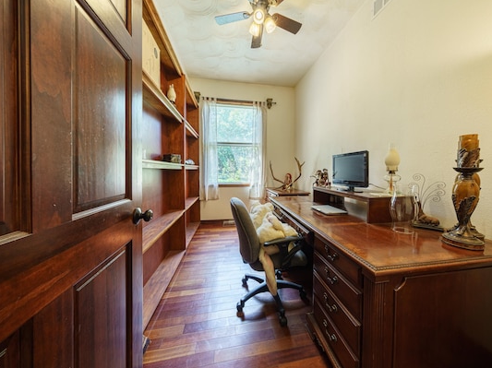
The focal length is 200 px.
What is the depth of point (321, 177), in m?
2.322
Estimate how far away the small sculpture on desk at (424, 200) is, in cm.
132.1
